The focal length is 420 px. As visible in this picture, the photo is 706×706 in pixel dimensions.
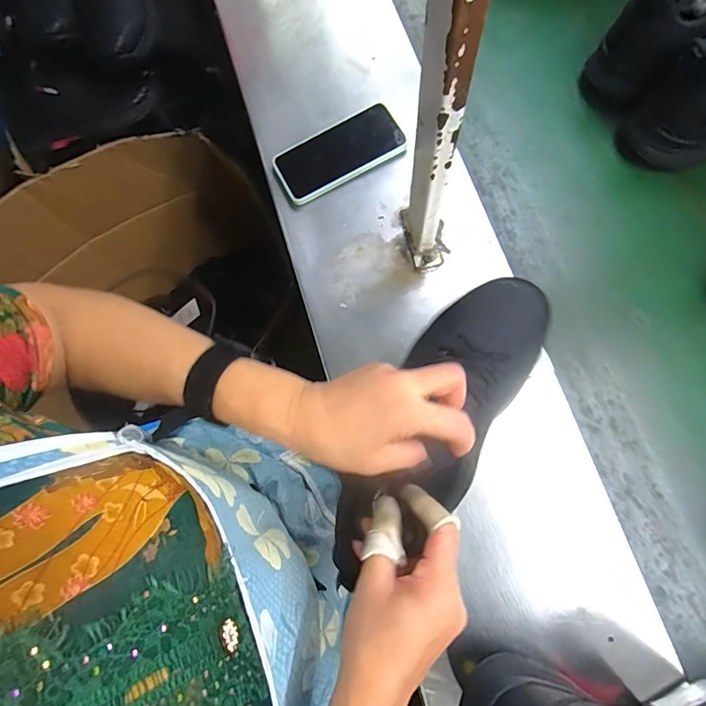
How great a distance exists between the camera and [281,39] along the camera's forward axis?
23.19 inches

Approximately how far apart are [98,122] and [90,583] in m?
0.908

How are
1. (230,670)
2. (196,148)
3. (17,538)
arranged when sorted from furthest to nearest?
(196,148), (230,670), (17,538)

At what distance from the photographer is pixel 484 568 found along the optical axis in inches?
16.35

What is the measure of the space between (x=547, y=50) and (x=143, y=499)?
0.703 m

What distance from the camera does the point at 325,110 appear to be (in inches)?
21.64

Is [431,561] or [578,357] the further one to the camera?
[578,357]

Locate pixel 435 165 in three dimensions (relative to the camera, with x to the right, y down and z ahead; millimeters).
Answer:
(66, -150, 339)

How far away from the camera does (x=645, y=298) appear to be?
48.4 cm

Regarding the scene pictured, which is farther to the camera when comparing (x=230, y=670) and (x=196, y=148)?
(x=196, y=148)

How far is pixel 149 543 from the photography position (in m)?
0.187

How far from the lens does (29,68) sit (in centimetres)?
74.6

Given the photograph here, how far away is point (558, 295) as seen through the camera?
1.604 feet

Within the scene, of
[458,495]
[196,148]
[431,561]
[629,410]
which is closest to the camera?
[431,561]

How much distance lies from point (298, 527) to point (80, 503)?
0.247 metres

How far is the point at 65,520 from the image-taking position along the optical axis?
0.560ft

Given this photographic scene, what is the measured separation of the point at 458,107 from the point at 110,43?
73.0 cm

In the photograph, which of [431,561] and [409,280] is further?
[409,280]

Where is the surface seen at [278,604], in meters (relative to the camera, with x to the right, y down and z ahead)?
(-0.047, 0.160, 0.269)

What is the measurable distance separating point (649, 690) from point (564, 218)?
486mm

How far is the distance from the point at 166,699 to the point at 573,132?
0.668 m

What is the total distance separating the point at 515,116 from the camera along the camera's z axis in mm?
540

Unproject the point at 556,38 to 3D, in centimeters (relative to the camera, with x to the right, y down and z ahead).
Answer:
(27.7, -42.7, 57.5)
